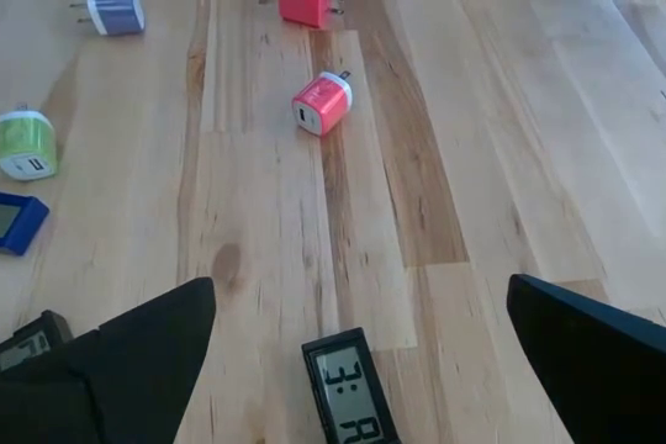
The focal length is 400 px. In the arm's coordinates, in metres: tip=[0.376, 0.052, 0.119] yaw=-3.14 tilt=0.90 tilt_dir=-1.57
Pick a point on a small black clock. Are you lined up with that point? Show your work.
Small black clock: at (355, 417)
Where the gripper would land, going straight down: (353, 372)
Offset right in the picture ≈ 0.001 m
Offset up in the picture ≈ -0.022 m
Picture right, in the arm's axes = (cos(yaw), sin(yaw)) = (cos(-3.14), sin(-3.14)) = (-1.000, -0.002)
Picture up, in the arm's axes = (-sin(yaw), cos(yaw)) = (0.002, -1.000)
Move = offset right × picture right + offset up × picture up = 0.001 × (-1.000, -0.002) + (-0.022) × (0.002, -1.000) = (-0.001, 0.022) m
Goal = tip + move = (0.376, 0.052) + (-0.001, 0.022) = (0.375, 0.074) m
Length of the move = √((-0.001)² + 0.022²) = 0.022 m
Lined up (within 0.02 m)? 0.022 ≥ 0.02, so no
